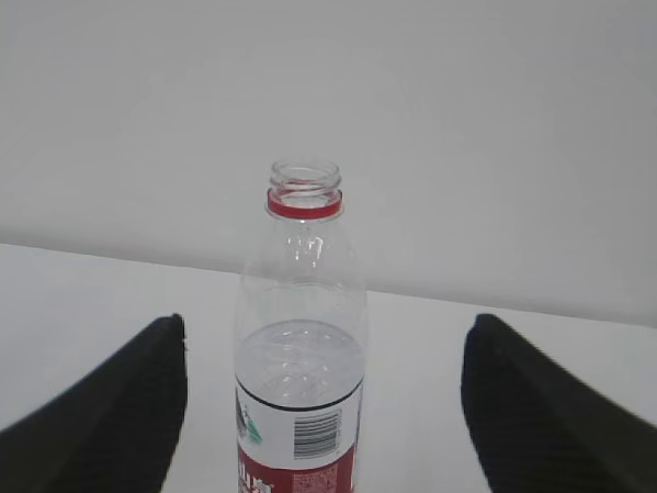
As far as I can tell, the spot at pixel (109,170) is 56 cm from the camera.
As far as I can tell, the spot at pixel (12,125) is 55 cm from the camera.
As far as I can tell, the spot at pixel (223,438) is 38 cm from the camera.
